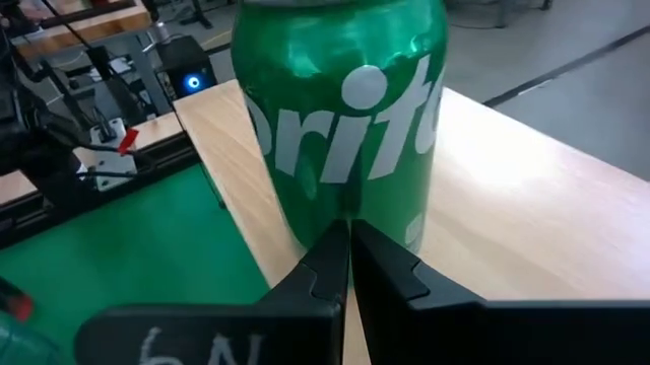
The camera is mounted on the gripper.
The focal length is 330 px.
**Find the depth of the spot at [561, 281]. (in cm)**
approx. 14.3 cm

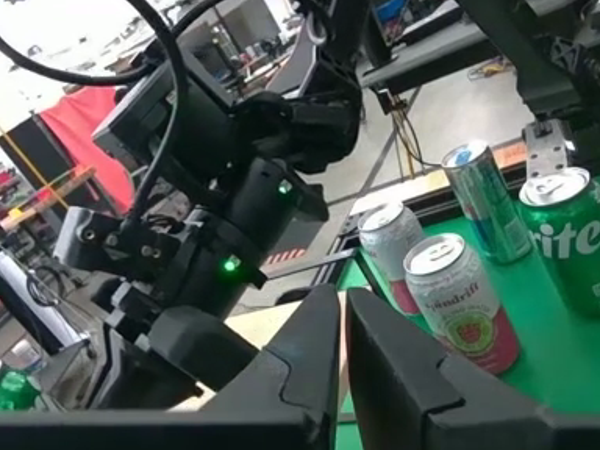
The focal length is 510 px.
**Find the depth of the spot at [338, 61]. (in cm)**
approx. 35.9 cm

